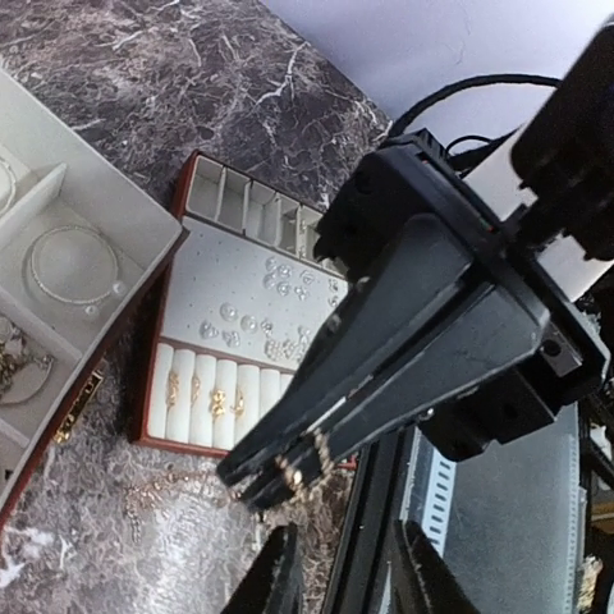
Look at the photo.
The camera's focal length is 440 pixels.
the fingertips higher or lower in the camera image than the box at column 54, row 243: lower
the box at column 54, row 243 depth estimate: 230 mm
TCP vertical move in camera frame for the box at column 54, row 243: up
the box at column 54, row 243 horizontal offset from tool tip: left by 177 mm
